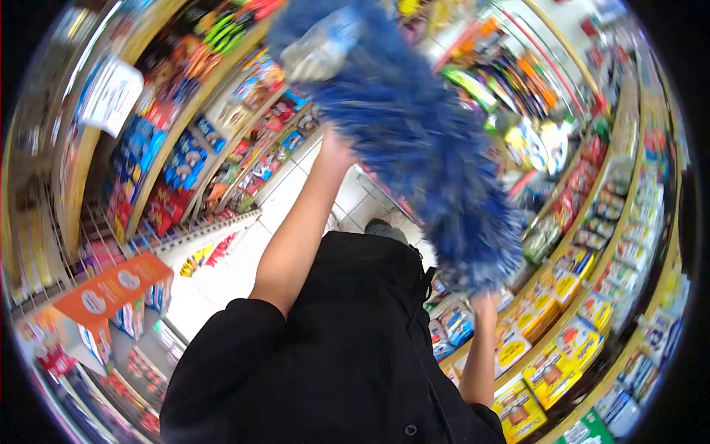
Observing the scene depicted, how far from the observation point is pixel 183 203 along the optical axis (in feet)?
1.88

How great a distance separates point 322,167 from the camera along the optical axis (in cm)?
32.6

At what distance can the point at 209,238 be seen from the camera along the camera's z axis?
0.75m

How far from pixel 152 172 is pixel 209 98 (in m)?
0.37

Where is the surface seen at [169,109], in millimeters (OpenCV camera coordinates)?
(-358, -226, 313)

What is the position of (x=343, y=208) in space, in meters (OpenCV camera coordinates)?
(-0.022, -0.079, 1.253)

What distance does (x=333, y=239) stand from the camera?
1.414 ft

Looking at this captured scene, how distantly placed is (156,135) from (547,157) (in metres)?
0.87

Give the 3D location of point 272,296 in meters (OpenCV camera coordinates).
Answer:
(-0.103, 0.102, 0.292)

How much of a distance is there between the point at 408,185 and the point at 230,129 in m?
0.57

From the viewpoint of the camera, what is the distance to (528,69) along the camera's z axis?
318mm

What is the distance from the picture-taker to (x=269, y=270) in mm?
312

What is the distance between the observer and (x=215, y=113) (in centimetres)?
56.6

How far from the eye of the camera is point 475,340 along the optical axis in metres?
0.33

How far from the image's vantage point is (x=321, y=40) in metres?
0.13

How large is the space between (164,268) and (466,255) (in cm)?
58.4
